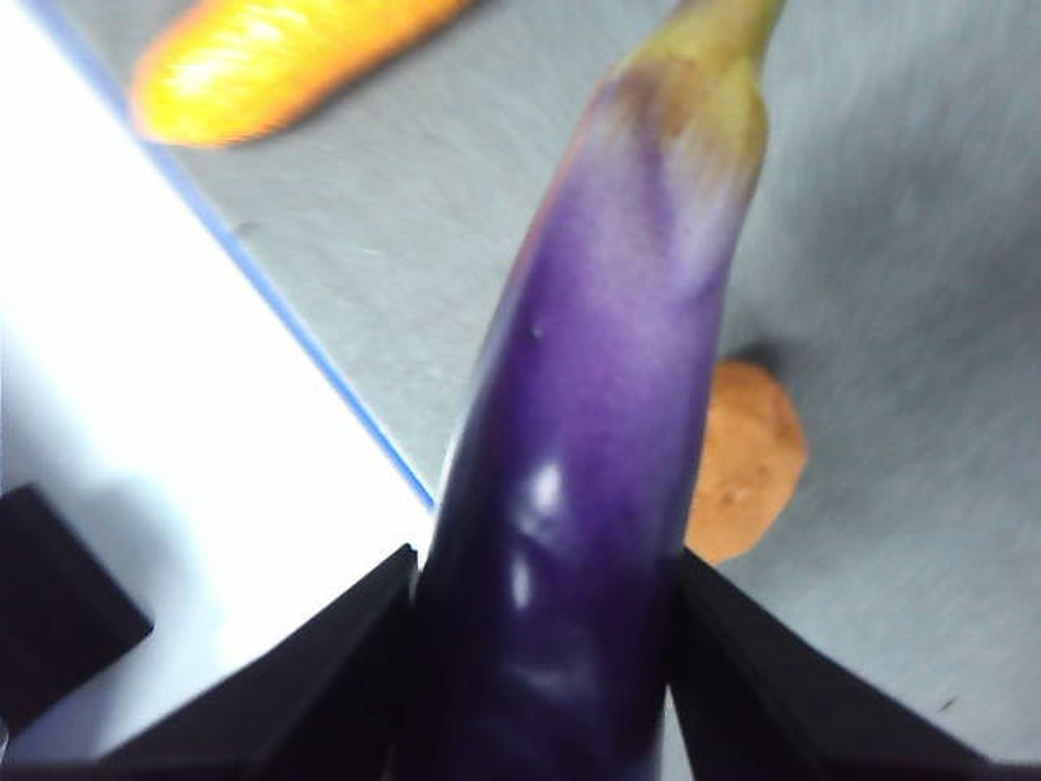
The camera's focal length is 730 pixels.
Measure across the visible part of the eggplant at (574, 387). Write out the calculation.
Real size ≈ 3.2 cm
Endpoints: (476, 371), (704, 410)
Apparent size = √((704 − 476)² + (410 − 371)²) = 231 px
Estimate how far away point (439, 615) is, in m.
0.093
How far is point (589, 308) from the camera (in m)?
0.096
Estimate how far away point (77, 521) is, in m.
0.312
